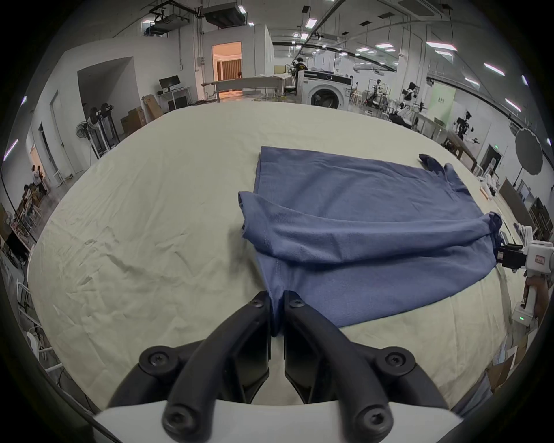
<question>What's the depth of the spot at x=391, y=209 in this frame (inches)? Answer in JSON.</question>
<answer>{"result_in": 8.1}</answer>
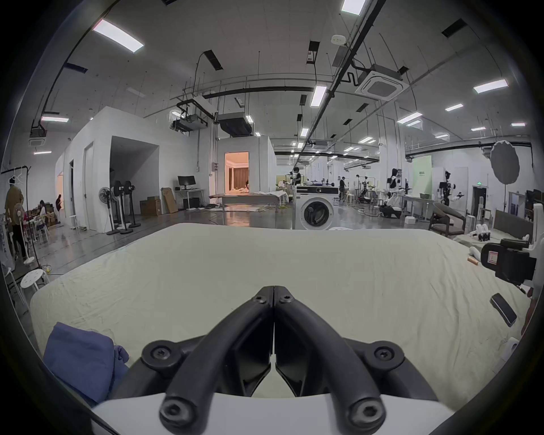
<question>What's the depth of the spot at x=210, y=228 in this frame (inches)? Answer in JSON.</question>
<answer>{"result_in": 39.3}</answer>
